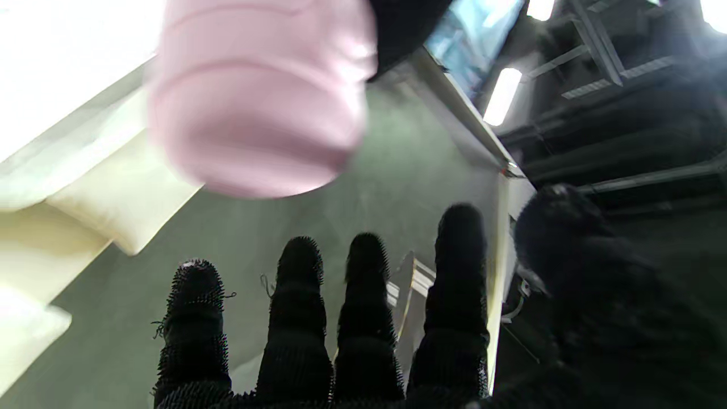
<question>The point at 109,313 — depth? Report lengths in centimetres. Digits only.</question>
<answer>47.1</answer>
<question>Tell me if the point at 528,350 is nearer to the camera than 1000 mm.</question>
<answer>no</answer>
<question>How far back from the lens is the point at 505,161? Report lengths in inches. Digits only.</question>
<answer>57.3</answer>
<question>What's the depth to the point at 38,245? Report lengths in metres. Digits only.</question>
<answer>0.446</answer>
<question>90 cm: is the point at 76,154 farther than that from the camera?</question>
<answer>no</answer>
